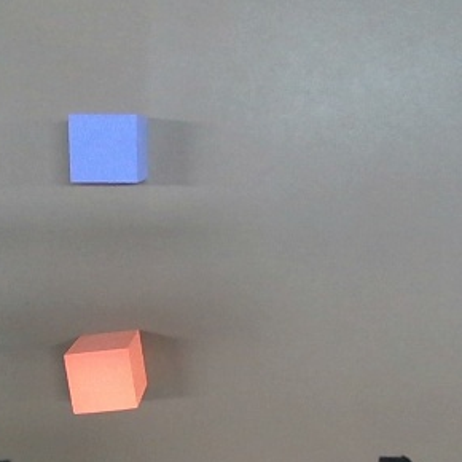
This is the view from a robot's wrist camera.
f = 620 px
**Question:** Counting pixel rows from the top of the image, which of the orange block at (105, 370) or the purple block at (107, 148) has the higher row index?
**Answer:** the orange block

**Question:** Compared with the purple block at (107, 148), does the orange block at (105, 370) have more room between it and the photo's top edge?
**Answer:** yes

